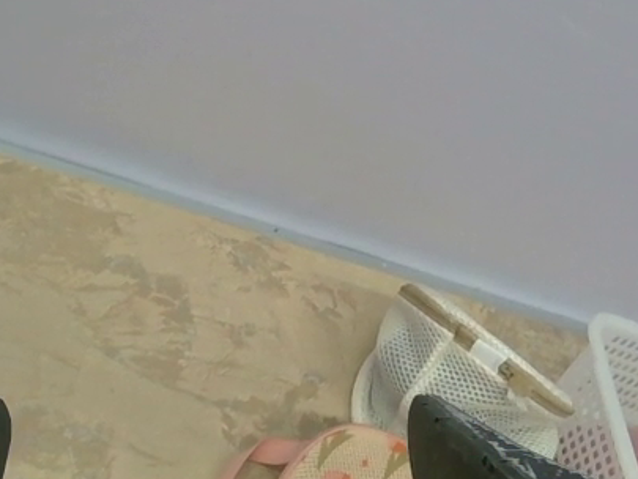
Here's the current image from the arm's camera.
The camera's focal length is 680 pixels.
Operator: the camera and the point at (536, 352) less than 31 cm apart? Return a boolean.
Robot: False
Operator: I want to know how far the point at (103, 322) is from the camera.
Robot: 49 cm
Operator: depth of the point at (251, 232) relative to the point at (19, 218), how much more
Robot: 12 cm
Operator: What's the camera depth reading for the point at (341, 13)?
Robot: 50 cm
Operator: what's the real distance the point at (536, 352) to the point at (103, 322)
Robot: 48 cm
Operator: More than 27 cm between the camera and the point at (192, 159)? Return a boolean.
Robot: True
